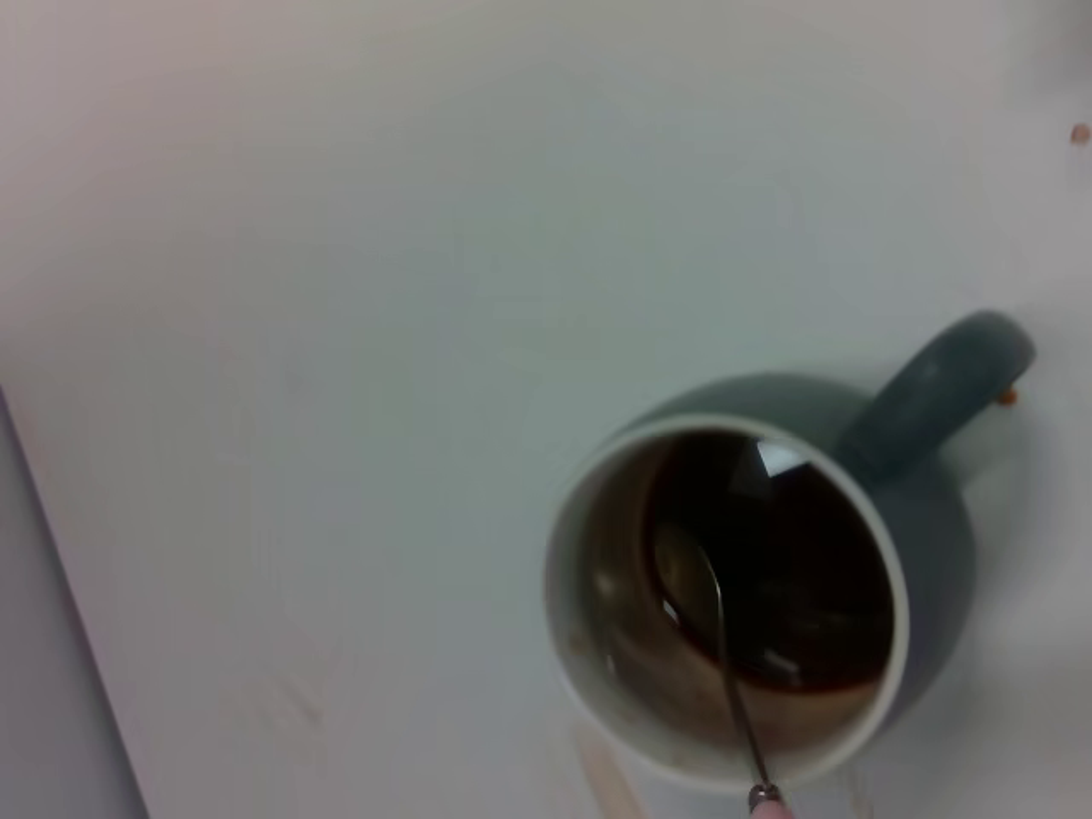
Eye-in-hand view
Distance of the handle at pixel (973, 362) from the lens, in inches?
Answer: 8.2in.
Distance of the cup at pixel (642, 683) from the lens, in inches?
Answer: 9.7in.
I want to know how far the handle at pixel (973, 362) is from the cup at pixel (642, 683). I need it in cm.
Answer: 10.4cm.
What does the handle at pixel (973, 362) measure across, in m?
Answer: 0.016m.
